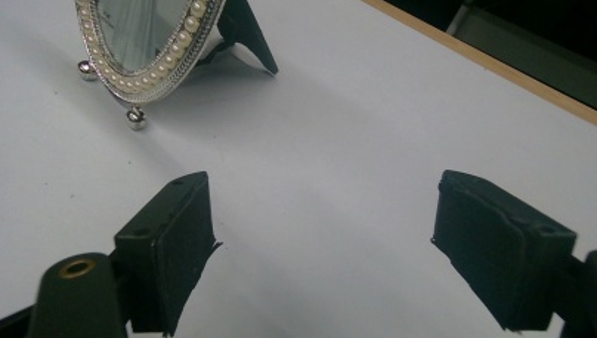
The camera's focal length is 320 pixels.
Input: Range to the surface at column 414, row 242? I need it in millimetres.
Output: 188 millimetres
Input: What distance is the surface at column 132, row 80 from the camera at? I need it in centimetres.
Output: 17.8 centimetres
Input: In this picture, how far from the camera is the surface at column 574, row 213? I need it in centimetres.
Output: 24.3 centimetres
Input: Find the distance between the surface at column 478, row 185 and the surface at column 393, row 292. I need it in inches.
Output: 3.9 inches
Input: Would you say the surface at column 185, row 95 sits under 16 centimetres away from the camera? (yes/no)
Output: no
